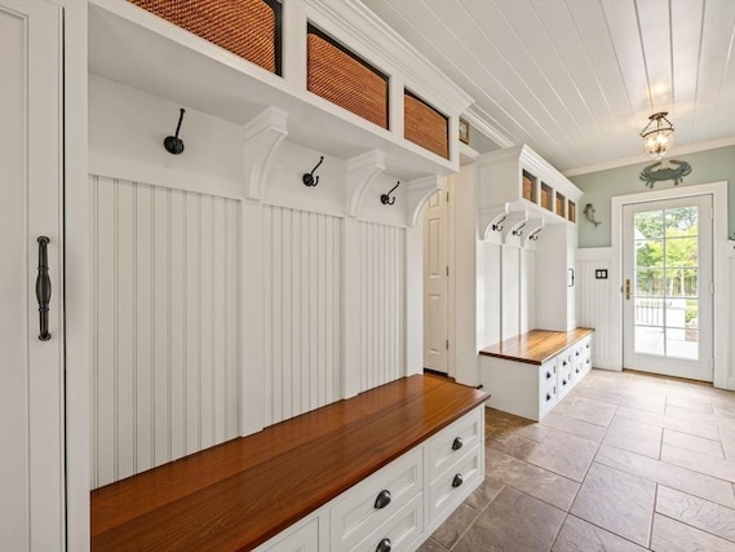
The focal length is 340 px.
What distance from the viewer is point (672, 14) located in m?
1.73

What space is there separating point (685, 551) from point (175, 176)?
2.59 meters

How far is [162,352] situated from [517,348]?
290 centimetres

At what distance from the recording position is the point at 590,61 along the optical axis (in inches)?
83.7

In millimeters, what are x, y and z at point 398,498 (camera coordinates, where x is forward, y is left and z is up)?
(1353, -126, -898)

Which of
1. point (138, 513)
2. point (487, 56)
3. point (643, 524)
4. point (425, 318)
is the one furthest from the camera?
point (425, 318)

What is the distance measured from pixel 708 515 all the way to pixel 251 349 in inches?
93.0

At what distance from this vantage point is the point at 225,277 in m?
1.34

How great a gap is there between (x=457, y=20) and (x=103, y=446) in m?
2.40

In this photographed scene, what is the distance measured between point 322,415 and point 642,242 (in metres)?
4.35

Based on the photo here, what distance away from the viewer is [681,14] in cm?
172

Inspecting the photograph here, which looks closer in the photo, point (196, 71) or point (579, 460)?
point (196, 71)

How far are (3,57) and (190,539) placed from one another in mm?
1121

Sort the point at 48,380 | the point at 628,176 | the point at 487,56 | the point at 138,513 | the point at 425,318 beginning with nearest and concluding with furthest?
the point at 48,380 → the point at 138,513 → the point at 487,56 → the point at 425,318 → the point at 628,176

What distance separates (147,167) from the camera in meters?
1.13

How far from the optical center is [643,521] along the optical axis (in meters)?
1.61

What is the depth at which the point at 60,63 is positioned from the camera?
0.67 meters

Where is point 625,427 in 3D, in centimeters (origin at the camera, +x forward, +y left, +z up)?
(260, -202, -118)

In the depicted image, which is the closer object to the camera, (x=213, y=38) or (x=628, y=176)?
(x=213, y=38)

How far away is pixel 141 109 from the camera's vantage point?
112 cm

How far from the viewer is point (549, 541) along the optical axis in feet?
4.91

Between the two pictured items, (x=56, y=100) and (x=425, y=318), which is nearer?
(x=56, y=100)

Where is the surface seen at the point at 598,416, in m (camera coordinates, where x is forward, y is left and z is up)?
(2.78, -1.94, -1.18)
